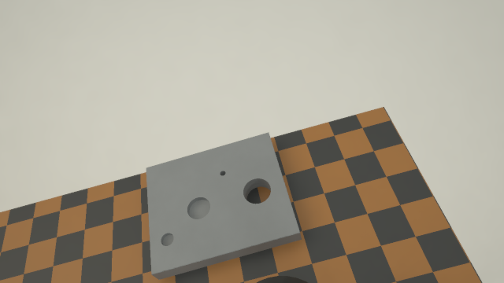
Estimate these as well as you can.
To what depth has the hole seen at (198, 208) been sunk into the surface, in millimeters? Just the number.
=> 6
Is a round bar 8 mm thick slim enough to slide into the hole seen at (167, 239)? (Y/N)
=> Y
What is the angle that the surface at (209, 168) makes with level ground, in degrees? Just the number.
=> 0
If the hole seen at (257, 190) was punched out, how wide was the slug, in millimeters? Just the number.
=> 29
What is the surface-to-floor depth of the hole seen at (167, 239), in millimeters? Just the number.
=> 5
